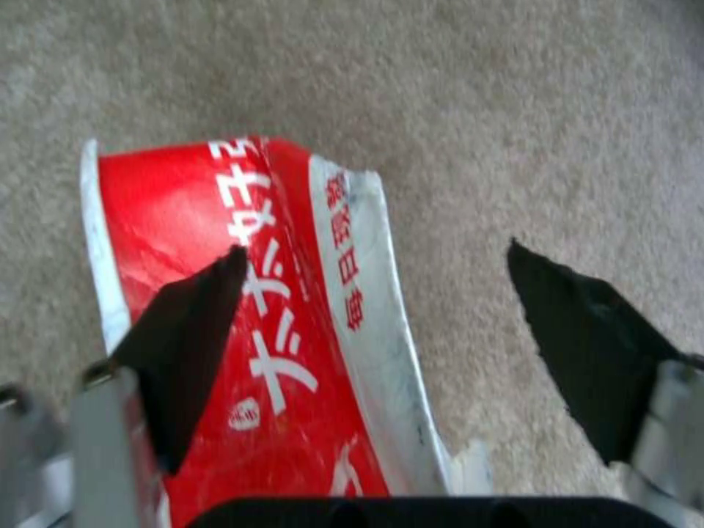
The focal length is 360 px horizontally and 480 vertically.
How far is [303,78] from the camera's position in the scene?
6.32 inches

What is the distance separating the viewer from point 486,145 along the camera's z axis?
0.646ft

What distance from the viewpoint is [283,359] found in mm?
125

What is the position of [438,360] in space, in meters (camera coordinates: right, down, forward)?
(0.035, 0.032, 0.152)

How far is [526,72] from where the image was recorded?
228 mm

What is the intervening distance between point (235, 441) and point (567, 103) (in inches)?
9.81

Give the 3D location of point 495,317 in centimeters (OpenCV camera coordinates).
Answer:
(6.6, 2.0, 17.0)

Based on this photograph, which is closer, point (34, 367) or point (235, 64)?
point (34, 367)

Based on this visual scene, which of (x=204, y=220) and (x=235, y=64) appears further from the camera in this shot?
(x=235, y=64)

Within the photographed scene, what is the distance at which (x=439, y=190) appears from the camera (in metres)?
0.18

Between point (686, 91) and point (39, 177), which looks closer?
point (39, 177)

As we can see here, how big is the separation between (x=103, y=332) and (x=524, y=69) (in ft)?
0.81

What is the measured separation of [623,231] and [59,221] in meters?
0.29

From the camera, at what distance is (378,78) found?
0.18m

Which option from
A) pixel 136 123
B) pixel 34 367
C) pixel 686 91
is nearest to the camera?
pixel 34 367

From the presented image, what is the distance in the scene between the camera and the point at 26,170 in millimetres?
111

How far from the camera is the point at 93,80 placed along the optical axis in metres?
0.12

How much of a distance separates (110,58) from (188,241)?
0.06m

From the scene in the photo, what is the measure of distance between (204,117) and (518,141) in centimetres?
17.0

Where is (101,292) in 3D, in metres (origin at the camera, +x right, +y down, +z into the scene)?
(-0.079, 0.008, 0.108)

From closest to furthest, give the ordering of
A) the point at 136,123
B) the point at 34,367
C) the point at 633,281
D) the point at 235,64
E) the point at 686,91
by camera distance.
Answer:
1. the point at 34,367
2. the point at 136,123
3. the point at 235,64
4. the point at 633,281
5. the point at 686,91

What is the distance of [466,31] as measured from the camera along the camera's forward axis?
8.44 inches

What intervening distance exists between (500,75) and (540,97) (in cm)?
3.2
